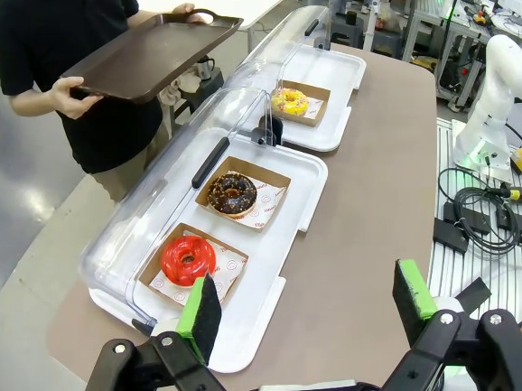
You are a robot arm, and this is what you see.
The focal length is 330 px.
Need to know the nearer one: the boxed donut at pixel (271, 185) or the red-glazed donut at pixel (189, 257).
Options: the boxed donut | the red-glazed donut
the red-glazed donut
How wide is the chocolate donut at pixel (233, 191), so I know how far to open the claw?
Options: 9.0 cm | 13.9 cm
9.0 cm
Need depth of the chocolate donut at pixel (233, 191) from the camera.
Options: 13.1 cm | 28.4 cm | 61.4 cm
61.4 cm
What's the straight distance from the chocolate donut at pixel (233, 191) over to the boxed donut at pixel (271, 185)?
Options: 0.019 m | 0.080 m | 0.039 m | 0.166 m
0.080 m
